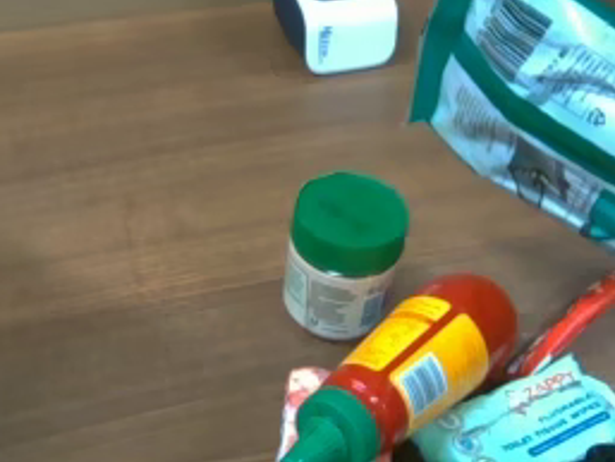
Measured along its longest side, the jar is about 10.0 centimeters.
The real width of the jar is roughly 6.0 centimeters.
